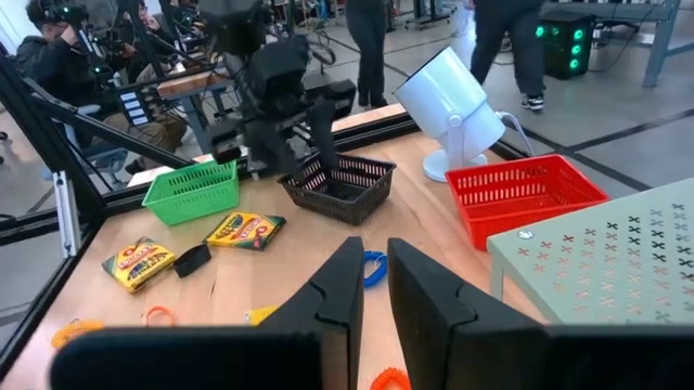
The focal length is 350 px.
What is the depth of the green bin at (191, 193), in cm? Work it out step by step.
True size ≈ 15.1 cm
Edge pixels: (145, 206), (237, 179)
Size in pixels = √((237 - 145)² + (206 - 179)²) = 96 px
Depth = focal length · true size / size in pixels = 350 · 15.1 / 96 = 55.1 cm
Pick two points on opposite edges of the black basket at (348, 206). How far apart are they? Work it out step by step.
True size ≈ 16.9 cm
Edge pixels: (283, 177), (387, 197)
Size in pixels = √((387 - 283)² + (197 - 177)²) = 106 px
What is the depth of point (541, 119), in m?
2.541
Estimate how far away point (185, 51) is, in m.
2.178
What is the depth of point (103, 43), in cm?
176.6
